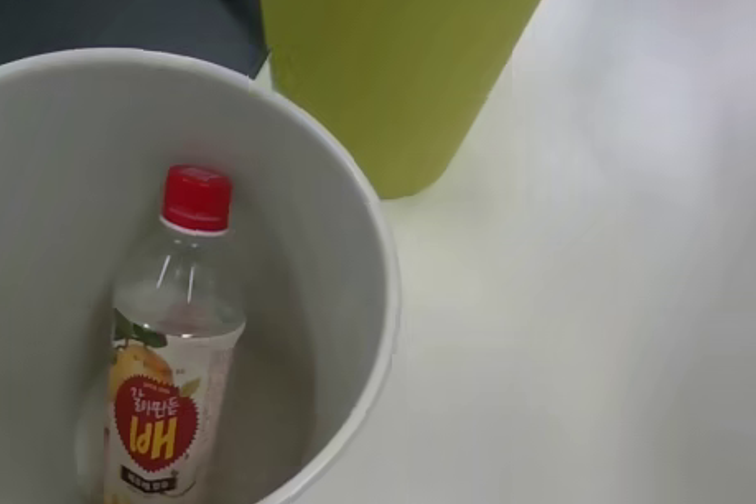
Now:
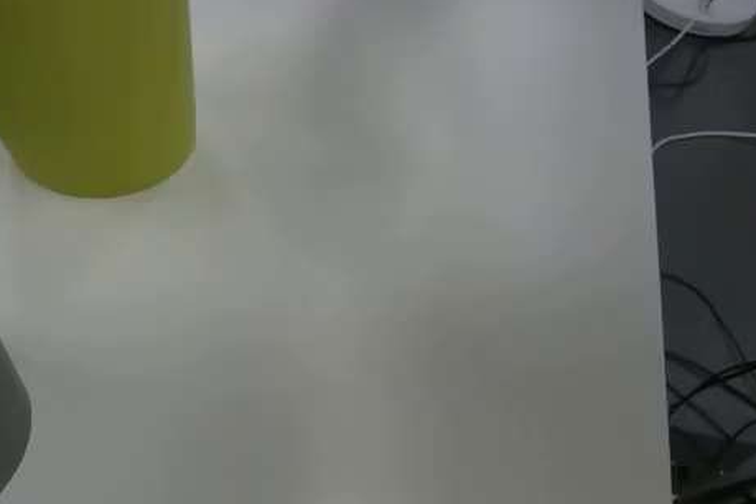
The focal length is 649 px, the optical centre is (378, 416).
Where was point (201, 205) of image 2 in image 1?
[462, 230]
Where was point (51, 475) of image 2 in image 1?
[323, 499]
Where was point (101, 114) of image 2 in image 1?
[408, 141]
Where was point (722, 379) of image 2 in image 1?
out of view
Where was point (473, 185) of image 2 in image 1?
[722, 253]
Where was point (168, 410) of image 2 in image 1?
[428, 452]
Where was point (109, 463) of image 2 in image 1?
[375, 497]
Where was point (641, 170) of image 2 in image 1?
out of view
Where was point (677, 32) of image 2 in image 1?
out of view
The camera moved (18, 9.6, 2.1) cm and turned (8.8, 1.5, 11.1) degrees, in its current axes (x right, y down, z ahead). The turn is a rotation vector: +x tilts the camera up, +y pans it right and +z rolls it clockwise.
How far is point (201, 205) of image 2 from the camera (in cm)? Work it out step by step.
In image 1: (462, 230)
Lens distortion: small
Corrected for the turn = (462, 230) rotated by (-8.8, -1.5, -11.1) degrees = (416, 323)
Disparity in x = 416 - 201 = 215 px
Pixels from centre = 416 - 378 = 38 px
Depth = (focal length · move right - pixels from centre · move ahead) / disparity = (649 · 18 - 38 · 2.1) / 215 = (11682 - 79.8) / 215 = 11602.2 / 215 = 54.0 cm
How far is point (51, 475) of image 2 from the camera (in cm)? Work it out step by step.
In image 1: (323, 499)
Lens distortion: small
Corrected for the turn = (323, 499) rotated by (-8.8, -1.5, -11.1) degrees = (331, 614)
Disparity in x = 331 - 51 = 280 px
Pixels from centre = 331 - 378 = -47 px
Depth = (focal length · move right - pixels from centre · move ahead) / disparity = (649 · 18 - (-47) · 2.1) / 280 = (11682 - (-98.7)) / 280 = 11780.7 / 280 = 42.1 cm
